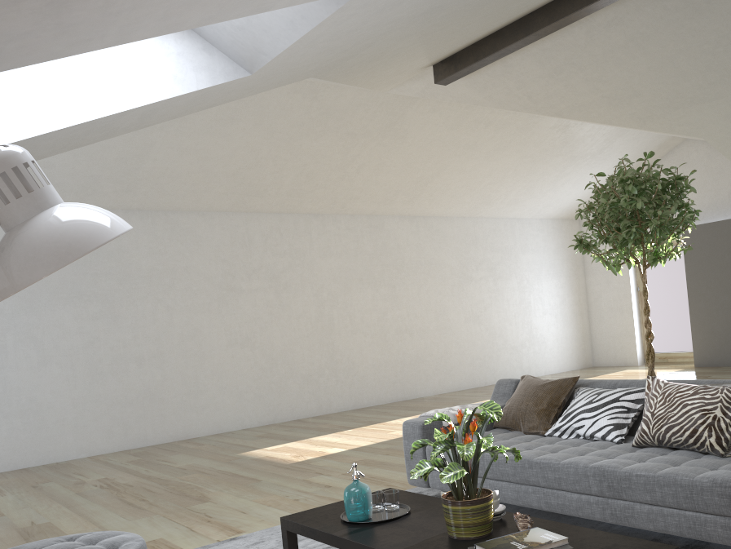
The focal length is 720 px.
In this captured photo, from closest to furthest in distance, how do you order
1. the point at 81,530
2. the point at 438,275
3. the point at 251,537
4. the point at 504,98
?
the point at 251,537 < the point at 81,530 < the point at 504,98 < the point at 438,275

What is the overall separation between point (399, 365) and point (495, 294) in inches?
91.3

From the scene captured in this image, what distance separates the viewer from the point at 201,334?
29.9 feet

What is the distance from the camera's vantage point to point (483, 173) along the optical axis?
34.6 ft

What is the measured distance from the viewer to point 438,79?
23.8ft

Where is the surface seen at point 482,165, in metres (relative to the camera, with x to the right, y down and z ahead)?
(1.66, -1.55, 10.31)

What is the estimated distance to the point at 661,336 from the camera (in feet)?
40.0

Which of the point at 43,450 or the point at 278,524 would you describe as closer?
the point at 278,524

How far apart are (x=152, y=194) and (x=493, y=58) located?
4245 millimetres

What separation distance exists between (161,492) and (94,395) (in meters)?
3.01

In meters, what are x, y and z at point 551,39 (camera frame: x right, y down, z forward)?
(1.68, -2.12, 6.56)

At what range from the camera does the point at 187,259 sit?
9.13 m

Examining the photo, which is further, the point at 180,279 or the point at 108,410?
the point at 180,279

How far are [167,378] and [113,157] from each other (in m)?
2.62

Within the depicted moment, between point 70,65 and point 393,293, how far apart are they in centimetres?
768

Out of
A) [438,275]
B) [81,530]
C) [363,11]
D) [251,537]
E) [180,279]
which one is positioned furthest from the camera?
[438,275]

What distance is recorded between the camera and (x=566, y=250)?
514 inches

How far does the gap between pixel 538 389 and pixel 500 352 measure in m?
7.75

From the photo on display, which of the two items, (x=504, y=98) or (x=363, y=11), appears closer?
(x=363, y=11)

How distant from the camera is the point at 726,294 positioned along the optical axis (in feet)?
34.9

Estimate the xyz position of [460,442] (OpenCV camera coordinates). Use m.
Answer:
(0.35, 0.62, 2.61)

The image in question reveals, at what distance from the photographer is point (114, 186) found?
8312mm

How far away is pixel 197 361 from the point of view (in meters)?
9.03
